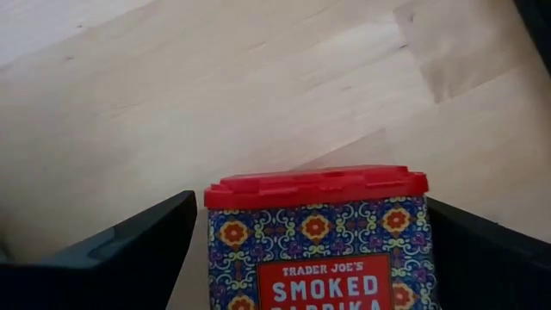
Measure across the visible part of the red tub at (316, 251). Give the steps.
Actual size ≈ 6.4 cm
Opposite edges: (208, 237), (430, 237)
Size in pixels = 430 − 208 = 222 px
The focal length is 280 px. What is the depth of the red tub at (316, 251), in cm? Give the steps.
Distance from the camera = focal length × actual size / size in pixels = 280 × 6.4 / 222 = 8.1 cm
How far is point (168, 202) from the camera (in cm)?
9.1
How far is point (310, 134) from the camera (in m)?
0.125
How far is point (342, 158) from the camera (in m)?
0.125
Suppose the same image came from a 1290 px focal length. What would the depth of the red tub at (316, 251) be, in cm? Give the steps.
Distance from the camera = focal length × actual size / size in pixels = 1290 × 6.4 / 222 = 37.2 cm
